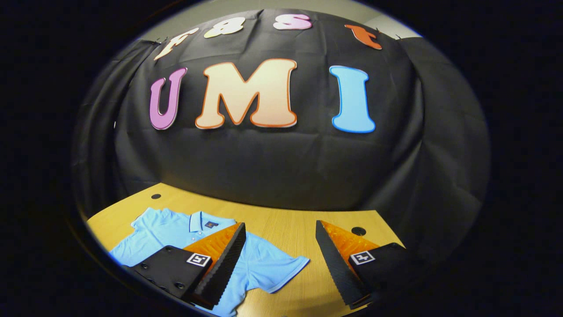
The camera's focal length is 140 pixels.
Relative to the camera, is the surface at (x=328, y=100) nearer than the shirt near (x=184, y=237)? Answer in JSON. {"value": false}
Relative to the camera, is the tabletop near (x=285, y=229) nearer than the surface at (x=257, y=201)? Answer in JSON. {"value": true}
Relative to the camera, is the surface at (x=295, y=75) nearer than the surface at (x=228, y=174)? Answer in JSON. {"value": true}
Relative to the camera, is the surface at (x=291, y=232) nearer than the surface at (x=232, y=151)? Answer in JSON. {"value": true}
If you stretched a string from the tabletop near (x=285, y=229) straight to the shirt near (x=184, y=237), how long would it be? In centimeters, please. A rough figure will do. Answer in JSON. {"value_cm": 32}
